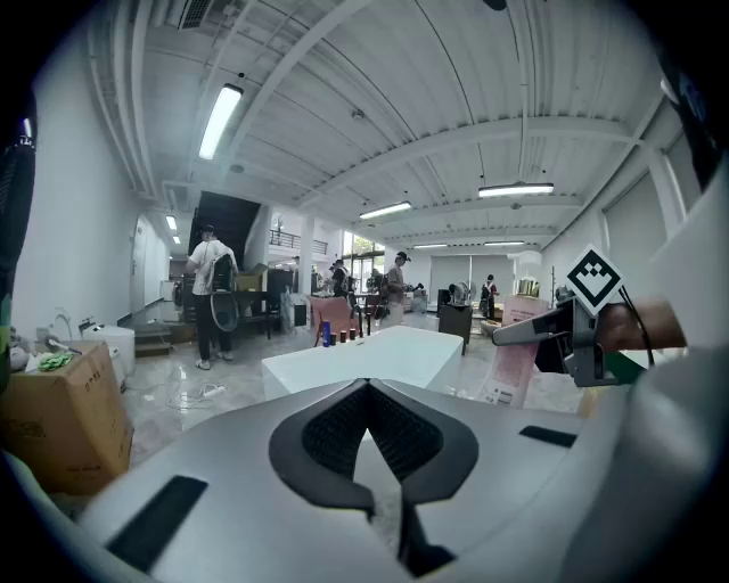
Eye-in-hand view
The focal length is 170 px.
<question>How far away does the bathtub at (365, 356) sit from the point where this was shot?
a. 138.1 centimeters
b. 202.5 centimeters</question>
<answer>a</answer>
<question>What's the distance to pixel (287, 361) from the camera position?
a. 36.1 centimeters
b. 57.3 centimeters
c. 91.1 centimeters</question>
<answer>c</answer>
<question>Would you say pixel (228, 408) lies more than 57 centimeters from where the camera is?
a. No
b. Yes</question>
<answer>b</answer>
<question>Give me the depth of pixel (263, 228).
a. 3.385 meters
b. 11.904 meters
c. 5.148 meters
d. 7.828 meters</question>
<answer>a</answer>
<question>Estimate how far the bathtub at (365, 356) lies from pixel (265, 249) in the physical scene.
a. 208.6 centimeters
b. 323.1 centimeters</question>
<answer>b</answer>
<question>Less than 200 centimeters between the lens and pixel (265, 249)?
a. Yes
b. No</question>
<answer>b</answer>
